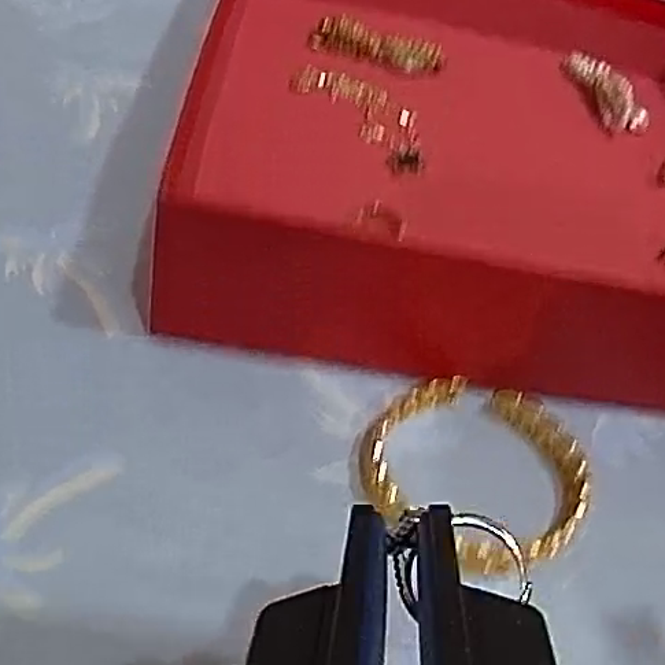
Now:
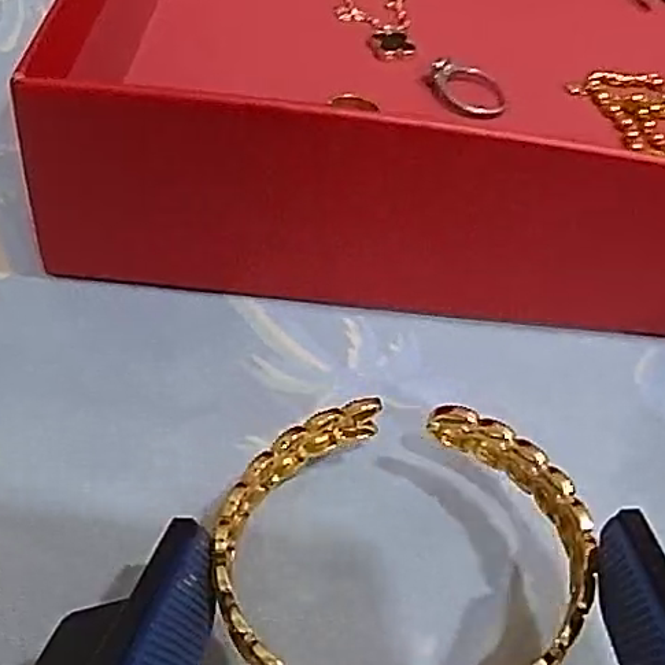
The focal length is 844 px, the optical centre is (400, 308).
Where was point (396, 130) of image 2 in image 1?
[437, 251]
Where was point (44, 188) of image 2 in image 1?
[165, 272]
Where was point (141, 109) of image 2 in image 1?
[255, 222]
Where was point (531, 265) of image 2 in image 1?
[520, 350]
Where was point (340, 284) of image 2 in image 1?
[379, 357]
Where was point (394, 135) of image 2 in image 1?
[434, 254]
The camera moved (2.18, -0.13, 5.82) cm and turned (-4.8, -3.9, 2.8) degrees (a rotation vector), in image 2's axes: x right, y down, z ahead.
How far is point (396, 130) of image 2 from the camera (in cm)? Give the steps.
In image 1: (437, 251)
Lens distortion: small
Corrected for the turn = (437, 251) rotated by (4.8, 3.9, -2.8) degrees = (491, 176)
Parallax in x = 491 − 396 = 95 px
Pixels from centre = 491 − 400 = 91 px
Depth = (focal length × move right − pixels from centre × move ahead) ÷ parallax = (844 × 2.18 − 91 × 5.82) ÷ 95 = (1839.92 − 529.62) ÷ 95 = 1310.3 ÷ 95 = 13.8 cm
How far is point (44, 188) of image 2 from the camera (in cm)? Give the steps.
In image 1: (165, 272)
Lens distortion: too large to triangulate
Estimated depth ≈ 14.8 cm
